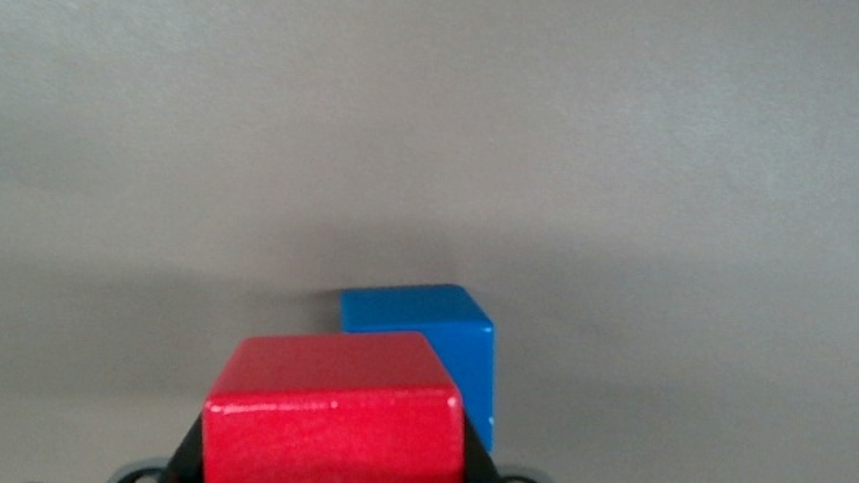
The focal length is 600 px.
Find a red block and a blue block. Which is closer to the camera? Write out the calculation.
Red block: at (333, 430), depth ≈ 11.8 cm
Blue block: at (443, 312), depth ≈ 20.8 cm
Depths: 11.8 < 20.8
Answer: red block
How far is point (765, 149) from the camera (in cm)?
24.8
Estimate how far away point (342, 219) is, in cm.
23.4
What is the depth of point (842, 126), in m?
0.250
